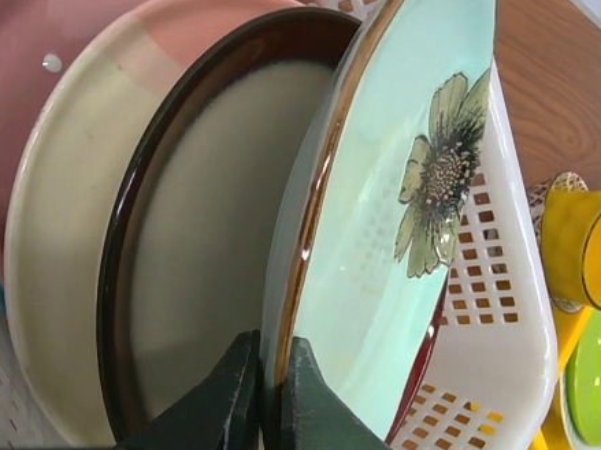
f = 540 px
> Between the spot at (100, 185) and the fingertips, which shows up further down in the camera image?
The fingertips
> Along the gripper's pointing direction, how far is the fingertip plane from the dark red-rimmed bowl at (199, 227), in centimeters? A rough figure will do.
4cm
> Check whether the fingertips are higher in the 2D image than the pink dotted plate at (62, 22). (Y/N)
N
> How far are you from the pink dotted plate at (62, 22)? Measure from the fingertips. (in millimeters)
135mm
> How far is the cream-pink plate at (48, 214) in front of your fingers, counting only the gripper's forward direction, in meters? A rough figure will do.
0.03m
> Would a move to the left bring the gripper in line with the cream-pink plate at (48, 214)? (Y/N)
Y
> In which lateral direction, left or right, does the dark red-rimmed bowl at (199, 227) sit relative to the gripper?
Left
